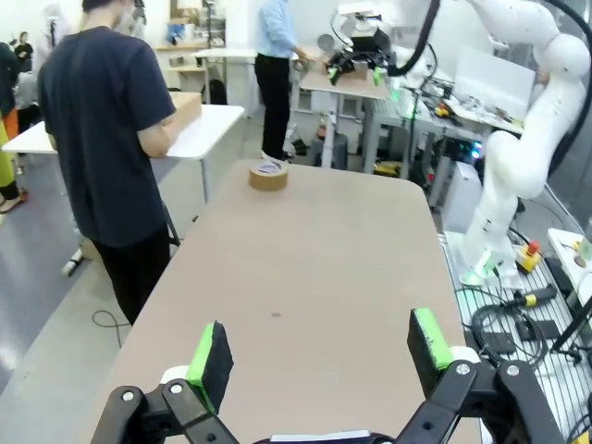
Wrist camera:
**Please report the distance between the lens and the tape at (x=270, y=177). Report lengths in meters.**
0.880m

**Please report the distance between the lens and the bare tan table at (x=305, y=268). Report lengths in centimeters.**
67.7cm

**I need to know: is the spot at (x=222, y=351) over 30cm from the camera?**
nope

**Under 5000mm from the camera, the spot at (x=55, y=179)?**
yep

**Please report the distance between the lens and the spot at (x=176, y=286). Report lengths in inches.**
24.1in

